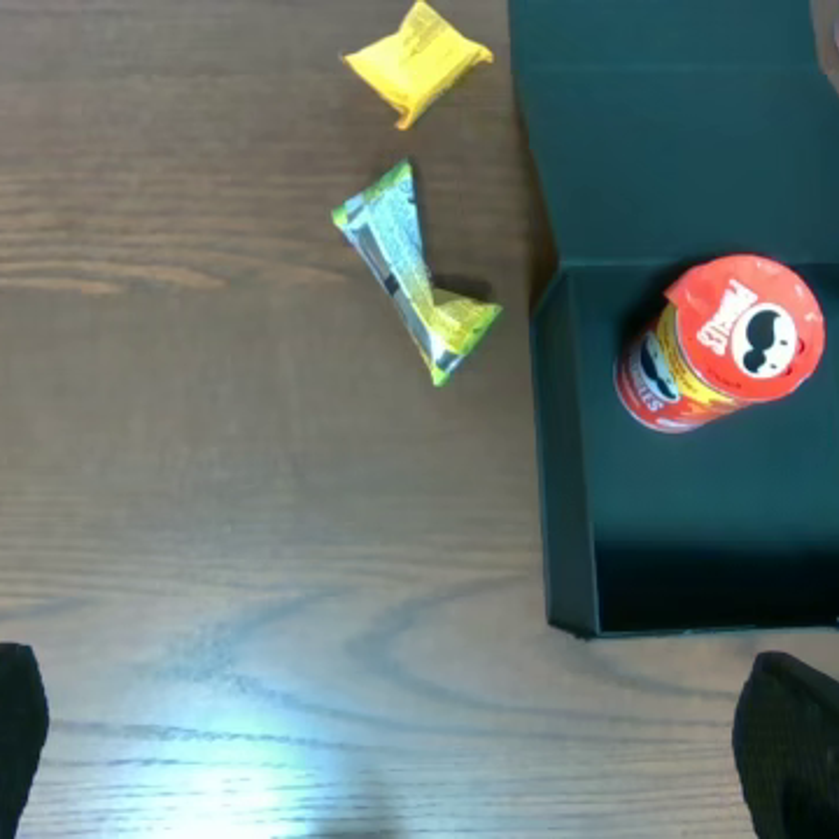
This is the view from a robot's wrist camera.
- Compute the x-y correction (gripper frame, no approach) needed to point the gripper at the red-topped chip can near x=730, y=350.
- Right 16.0 cm, down 5.3 cm.
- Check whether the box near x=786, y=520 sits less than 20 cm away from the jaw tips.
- No.
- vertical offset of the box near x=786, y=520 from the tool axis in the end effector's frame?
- Down 17.1 cm.
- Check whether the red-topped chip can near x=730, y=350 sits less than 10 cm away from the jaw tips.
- No.
